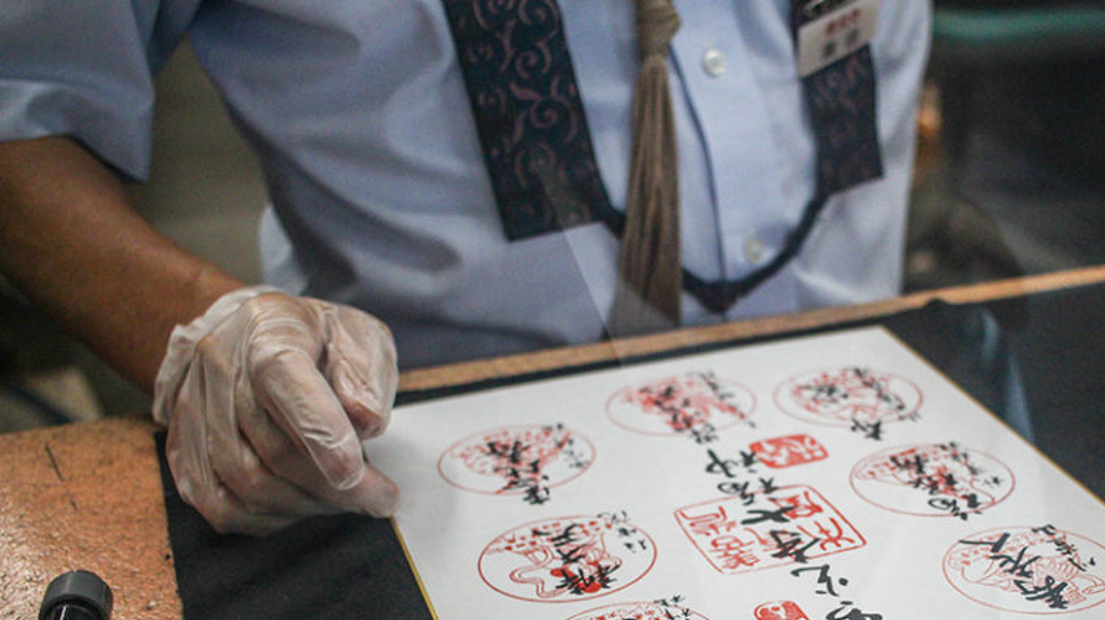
Question: Let me know the depth of the clear plastic glove. Use a full sentence.
Answer: The distance from the camera to the clear plastic glove comes out to 619 millimetres.

Question: Let me know the depth of the white paper sheet. Use a full sentence.
Answer: The distance from the camera to the white paper sheet comes out to 597 millimetres.

Question: Let me know the depth of the surface at (847,408). Use a full sentence.
Answer: The distance from the camera to the surface at (847,408) comes out to 695 millimetres.

Question: Let me know the depth of the surface at (330,104). Use a full sentence.
Answer: The distance from the camera to the surface at (330,104) comes out to 790 millimetres.

